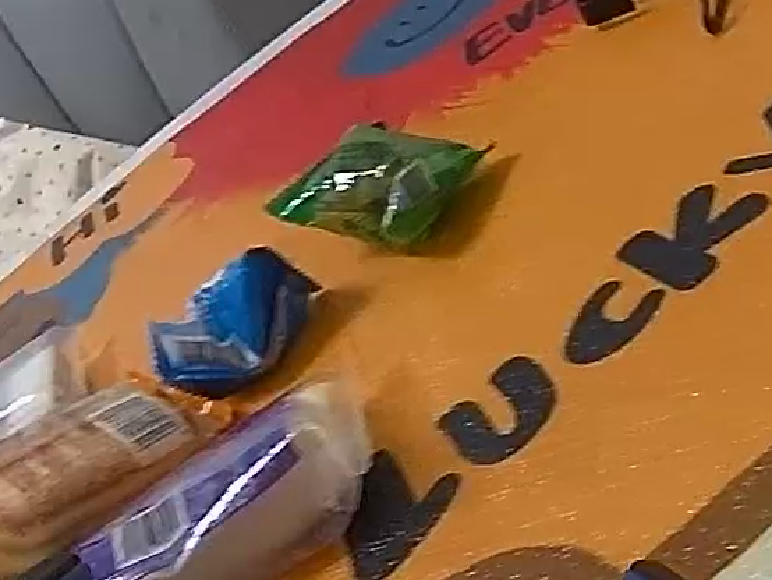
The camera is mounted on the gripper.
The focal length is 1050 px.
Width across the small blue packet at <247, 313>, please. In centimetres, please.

3.3 centimetres

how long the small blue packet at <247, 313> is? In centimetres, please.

5.5 centimetres

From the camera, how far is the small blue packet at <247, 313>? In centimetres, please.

31.5 centimetres

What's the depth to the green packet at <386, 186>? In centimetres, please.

31.8 centimetres

